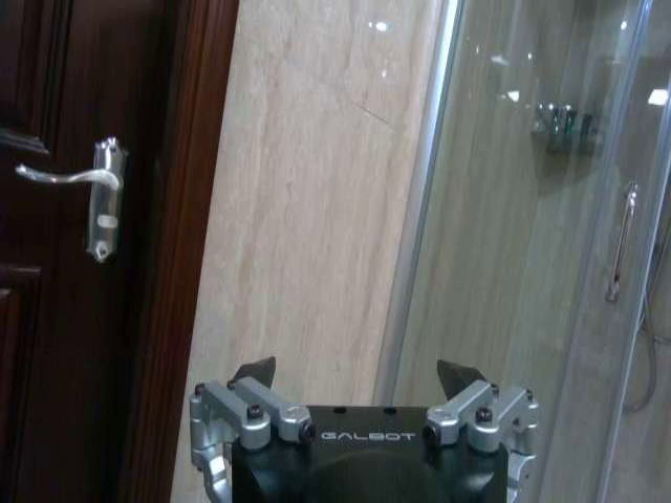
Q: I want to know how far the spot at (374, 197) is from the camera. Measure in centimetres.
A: about 78.6 cm
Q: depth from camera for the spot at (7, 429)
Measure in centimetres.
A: about 51.3 cm
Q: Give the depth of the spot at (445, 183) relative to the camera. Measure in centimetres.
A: about 82.7 cm
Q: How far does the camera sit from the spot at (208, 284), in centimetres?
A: about 57.9 cm
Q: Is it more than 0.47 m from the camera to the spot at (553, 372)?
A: yes
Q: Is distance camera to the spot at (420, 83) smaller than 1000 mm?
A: yes
